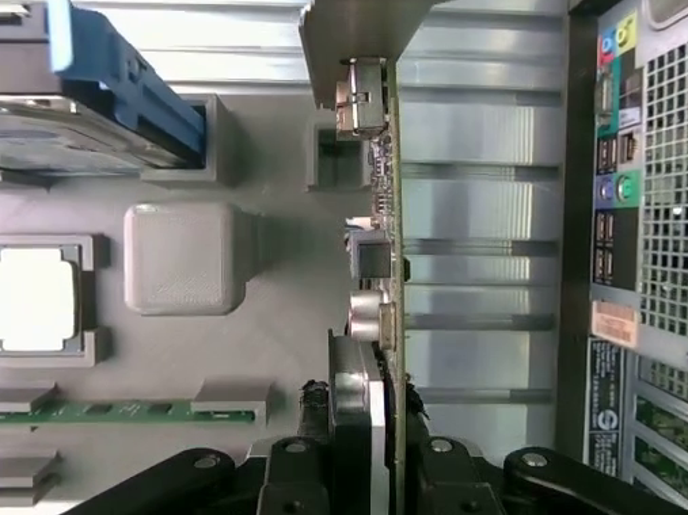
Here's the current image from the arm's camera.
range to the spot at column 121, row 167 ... 230 mm
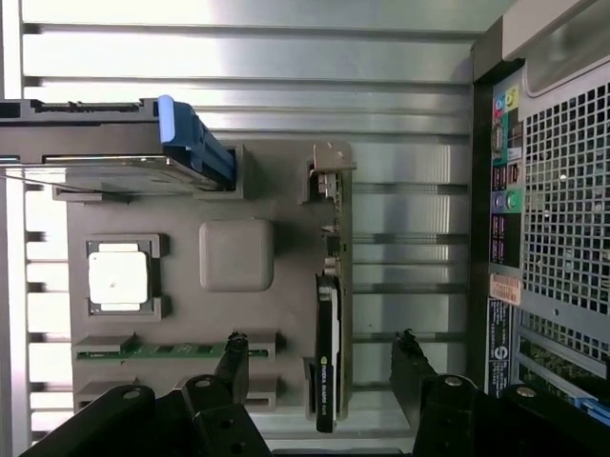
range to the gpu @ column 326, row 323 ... 216 mm
